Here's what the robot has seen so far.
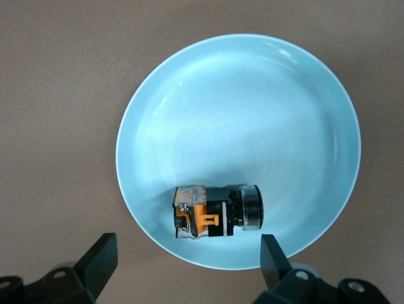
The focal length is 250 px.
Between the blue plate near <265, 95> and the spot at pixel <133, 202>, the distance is 13.4 centimetres.
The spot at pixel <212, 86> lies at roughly 18.7 centimetres from the camera.
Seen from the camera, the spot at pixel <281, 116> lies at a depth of 19.5 centimetres.
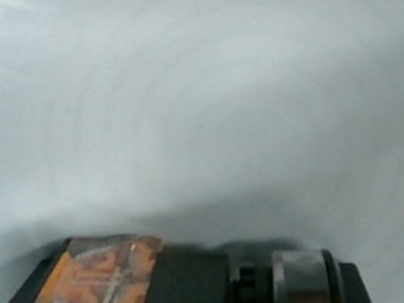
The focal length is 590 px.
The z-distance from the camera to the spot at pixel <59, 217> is 15.1 centimetres.
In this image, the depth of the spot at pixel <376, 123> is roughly 14.2 centimetres.
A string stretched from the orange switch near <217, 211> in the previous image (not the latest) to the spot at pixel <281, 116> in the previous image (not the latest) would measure 9.0 centimetres.
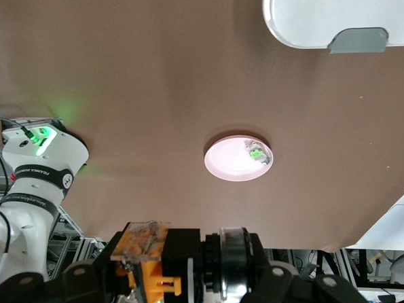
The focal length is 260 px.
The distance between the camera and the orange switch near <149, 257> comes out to 11.6 centimetres.
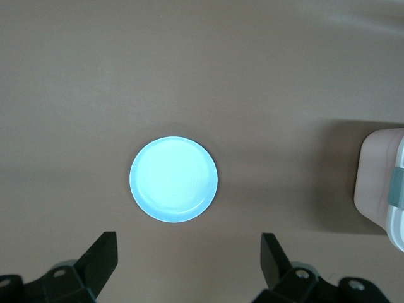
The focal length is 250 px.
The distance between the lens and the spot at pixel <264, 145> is 53.5 centimetres.
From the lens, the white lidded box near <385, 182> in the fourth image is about 44.1 centimetres away.
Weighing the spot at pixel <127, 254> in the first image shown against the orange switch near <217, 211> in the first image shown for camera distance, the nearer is the orange switch near <217, 211> in the first image shown.
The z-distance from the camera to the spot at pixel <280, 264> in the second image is 13.3 centimetres.
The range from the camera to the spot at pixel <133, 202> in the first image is 19.4 centimetres.
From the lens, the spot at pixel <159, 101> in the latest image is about 51.7 centimetres away.
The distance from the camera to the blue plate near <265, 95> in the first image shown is 19.0 centimetres.
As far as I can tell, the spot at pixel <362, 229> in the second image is 15.1 centimetres from the camera.
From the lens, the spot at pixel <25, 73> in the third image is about 55.8 centimetres away.
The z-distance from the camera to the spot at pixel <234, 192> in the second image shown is 14.9 centimetres.
